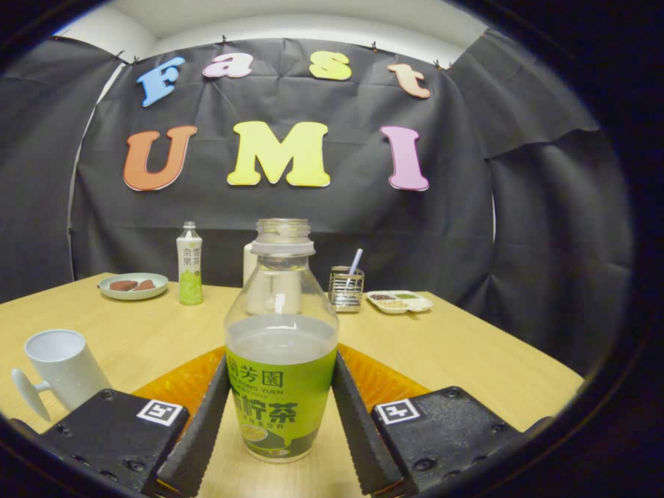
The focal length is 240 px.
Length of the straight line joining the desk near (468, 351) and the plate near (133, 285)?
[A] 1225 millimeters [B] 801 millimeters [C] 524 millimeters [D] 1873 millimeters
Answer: [B] 801 millimeters
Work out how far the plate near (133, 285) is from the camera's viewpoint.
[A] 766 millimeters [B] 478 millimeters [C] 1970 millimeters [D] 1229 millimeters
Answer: [B] 478 millimeters
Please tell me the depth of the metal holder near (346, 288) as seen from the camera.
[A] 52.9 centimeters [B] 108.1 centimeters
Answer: [A] 52.9 centimeters
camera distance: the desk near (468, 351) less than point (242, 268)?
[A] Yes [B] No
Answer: [A] Yes
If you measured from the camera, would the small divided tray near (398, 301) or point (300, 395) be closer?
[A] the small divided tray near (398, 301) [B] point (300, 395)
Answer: [B] point (300, 395)
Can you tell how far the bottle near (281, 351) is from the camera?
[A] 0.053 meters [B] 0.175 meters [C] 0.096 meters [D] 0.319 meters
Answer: [C] 0.096 meters
